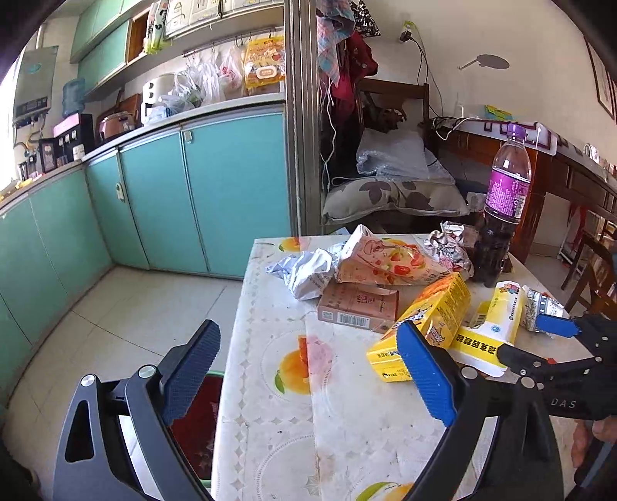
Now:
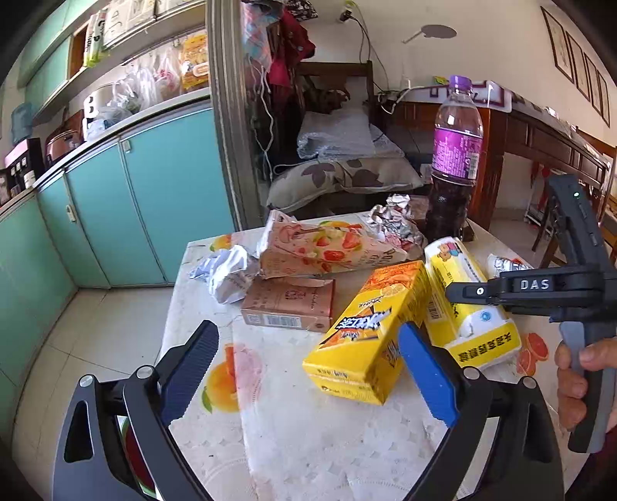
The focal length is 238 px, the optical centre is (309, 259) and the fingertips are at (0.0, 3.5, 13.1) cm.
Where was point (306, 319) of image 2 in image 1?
[375, 321]
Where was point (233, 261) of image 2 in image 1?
[317, 263]
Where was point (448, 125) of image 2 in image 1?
[503, 168]
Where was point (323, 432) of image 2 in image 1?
[382, 415]
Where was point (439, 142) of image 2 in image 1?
[494, 182]
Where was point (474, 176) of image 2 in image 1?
[520, 215]
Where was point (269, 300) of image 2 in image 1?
[343, 301]
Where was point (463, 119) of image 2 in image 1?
[516, 163]
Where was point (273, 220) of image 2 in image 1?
[362, 234]
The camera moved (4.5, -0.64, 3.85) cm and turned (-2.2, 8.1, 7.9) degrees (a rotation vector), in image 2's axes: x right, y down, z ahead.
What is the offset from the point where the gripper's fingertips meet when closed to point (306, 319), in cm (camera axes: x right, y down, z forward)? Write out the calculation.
In image 1: (375, 321)
Lens distortion: too large to triangulate
Depth by eye ≈ 21.0 cm
Right of the camera = (x − centre x) × depth ÷ focal length = (306 − 309) × 21.0 ÷ 238 = -0.3 cm
Down from the camera = (y − centre y) × depth ÷ focal length = (319 − 259) × 21.0 ÷ 238 = 5.3 cm
From the fingertips = (right, down, depth) − fingertips = (-0.3, 5.3, 21.0) − (0.0, 3.5, 13.1) = (-0.3, 1.8, 7.9) cm
Between the fingers? no
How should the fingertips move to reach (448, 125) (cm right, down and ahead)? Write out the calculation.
In image 1: (503, 168)
Lens distortion: too large to triangulate
Depth by eye ≈ 20.5 cm
Right of the camera ≈ 15.9 cm
Down from the camera ≈ -15.3 cm
From the fingertips = (right, down, depth) − fingertips = (15.9, -15.3, 20.5) − (0.0, 3.5, 13.1) = (15.9, -18.8, 7.4) cm
Between the fingers? no
